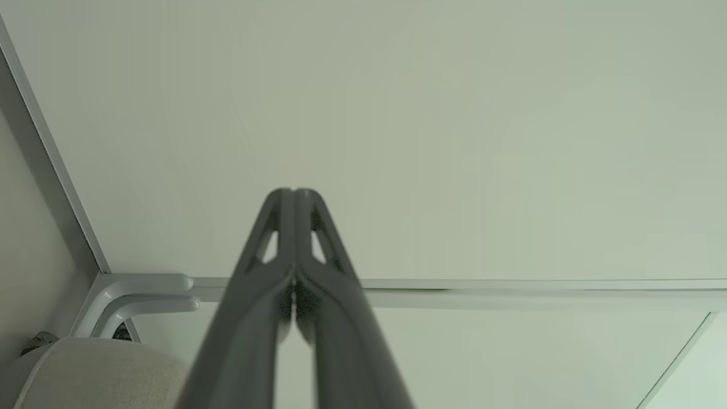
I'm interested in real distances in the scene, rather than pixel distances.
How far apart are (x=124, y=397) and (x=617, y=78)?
0.775 m

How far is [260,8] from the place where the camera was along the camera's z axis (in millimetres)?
616

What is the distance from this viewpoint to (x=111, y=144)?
2.337 feet

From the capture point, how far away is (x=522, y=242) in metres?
0.858

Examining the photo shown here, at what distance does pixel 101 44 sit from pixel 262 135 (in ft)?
0.880

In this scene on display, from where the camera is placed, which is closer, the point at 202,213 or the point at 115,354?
the point at 115,354

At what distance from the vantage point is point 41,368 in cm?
58.9

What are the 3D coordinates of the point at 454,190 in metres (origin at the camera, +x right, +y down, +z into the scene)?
(0.144, -0.022, 0.790)

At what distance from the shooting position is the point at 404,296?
3.043 ft

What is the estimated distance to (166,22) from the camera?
0.615 metres

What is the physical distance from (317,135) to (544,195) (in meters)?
0.368

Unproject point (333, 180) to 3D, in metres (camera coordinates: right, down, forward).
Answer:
(-0.050, -0.038, 0.782)

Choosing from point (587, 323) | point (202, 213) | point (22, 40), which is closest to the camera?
point (22, 40)

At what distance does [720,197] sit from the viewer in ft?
2.614

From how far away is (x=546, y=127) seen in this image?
720 millimetres

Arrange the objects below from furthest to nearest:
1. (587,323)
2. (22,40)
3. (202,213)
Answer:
1. (587,323)
2. (202,213)
3. (22,40)

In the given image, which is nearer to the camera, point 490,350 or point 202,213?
point 202,213

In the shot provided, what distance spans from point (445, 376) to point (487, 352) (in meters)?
0.112

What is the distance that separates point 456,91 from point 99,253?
27.61 inches

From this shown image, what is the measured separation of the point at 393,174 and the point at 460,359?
479 mm

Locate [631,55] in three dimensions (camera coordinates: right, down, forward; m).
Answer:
(0.338, -0.189, 0.657)

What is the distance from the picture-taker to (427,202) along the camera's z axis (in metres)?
0.807
